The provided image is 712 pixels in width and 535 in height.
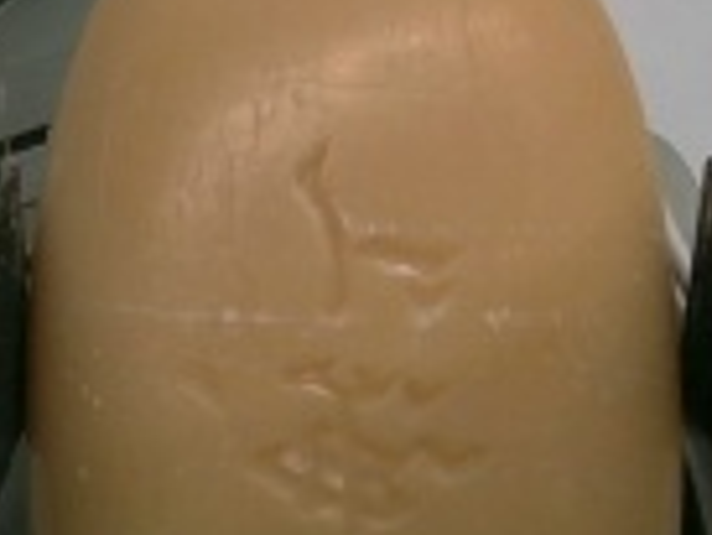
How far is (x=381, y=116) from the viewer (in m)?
0.082

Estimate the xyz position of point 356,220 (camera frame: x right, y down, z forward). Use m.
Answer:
(0.000, -0.003, 0.081)

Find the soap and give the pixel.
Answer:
(350, 335)

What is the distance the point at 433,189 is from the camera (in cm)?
8.2

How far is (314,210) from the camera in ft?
0.264

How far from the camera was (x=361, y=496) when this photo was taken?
80 mm

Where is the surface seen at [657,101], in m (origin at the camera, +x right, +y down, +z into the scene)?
(0.049, -0.028, 0.190)

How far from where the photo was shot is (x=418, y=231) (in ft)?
0.266

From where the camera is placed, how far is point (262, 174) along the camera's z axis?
0.080 m

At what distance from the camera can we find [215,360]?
80 millimetres

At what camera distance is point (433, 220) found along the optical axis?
8.1 cm
